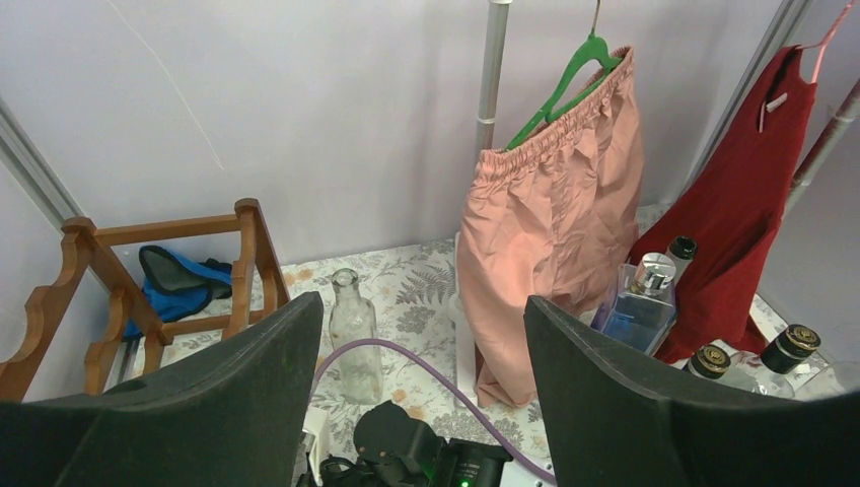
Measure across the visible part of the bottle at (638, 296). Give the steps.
Real span ≈ 6.7 cm
Endpoints: (614, 284), (674, 314)
Span in the image = √((674 − 614)² + (314 − 284)²) = 67 px
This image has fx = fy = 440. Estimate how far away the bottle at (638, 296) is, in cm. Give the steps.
Depth = focal length × real span ÷ span in the image = 440 × 6.7 ÷ 67 = 44.0 cm
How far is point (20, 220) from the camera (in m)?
0.558
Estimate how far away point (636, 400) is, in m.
0.070
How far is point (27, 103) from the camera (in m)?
0.546
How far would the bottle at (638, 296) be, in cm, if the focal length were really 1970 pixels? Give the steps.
Depth = focal length × real span ÷ span in the image = 1970 × 6.7 ÷ 67 = 197.0 cm
